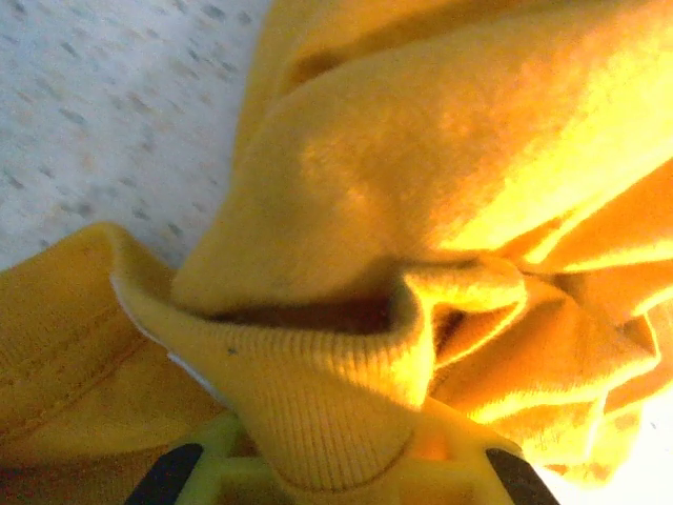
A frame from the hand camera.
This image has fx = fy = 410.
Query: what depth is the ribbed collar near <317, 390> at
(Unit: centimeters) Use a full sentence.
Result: From the viewpoint of this photo, the ribbed collar near <317, 390> is 5.8 cm away.
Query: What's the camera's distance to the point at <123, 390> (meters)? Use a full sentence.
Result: In this image, the depth of the point at <123, 390> is roughly 0.090 m.
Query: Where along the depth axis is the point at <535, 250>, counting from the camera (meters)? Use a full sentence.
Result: The range from the camera to the point at <535, 250> is 0.077 m.
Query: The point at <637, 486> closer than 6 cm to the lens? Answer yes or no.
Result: No.
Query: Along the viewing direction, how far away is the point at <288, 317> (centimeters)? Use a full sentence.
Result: Relative to the camera, the point at <288, 317> sits at a depth of 6.9 cm.
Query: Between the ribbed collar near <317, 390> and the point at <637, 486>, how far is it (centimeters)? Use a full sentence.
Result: The estimated distance from the ribbed collar near <317, 390> to the point at <637, 486> is 11.2 cm.
